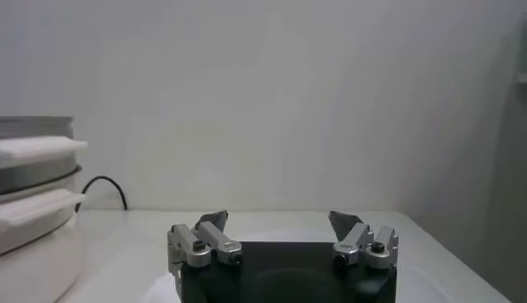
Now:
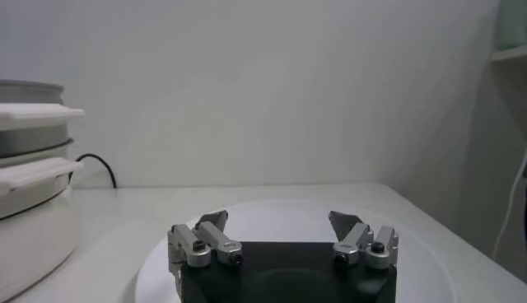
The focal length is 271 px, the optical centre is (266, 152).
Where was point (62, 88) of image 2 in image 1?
[70, 118]
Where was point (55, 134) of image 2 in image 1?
[60, 166]
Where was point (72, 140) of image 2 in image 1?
[79, 168]
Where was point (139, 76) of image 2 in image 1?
[151, 99]
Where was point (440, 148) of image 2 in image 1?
[462, 173]
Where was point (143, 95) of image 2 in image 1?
[155, 118]
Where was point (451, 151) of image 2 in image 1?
[475, 176]
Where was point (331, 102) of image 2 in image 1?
[344, 125]
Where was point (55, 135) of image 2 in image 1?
[60, 166]
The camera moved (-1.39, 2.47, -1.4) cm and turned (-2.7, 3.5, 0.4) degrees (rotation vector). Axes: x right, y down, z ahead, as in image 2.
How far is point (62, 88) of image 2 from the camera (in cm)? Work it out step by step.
In image 1: (70, 118)
Lens distortion: small
Without the rotation = (70, 118) rotated by (2.7, -3.5, -0.4) degrees = (42, 104)
Parallax in x = 42 - 62 = -20 px
Pixels from centre = 42 - 266 = -224 px
Depth = (focal length × move right - pixels from centre × move ahead) / parallax = (271 × (-1.39) - (-224) × (-1.4)) / (-20) = (-376.69 - 313.6) / (-20) = -690.29 / (-20) = 34.5 cm
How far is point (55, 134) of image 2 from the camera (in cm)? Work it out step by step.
In image 1: (60, 166)
Lens distortion: small
Without the rotation = (60, 166) rotated by (2.7, -3.5, -0.4) degrees = (33, 155)
Parallax in x = 33 - 55 = -22 px
Pixels from centre = 33 - 266 = -233 px
Depth = (focal length × move right - pixels from centre × move ahead) / parallax = (271 × (-1.39) - (-233) × (-1.4)) / (-22) = (-376.69 - 326.2) / (-22) = -702.89 / (-22) = 31.9 cm
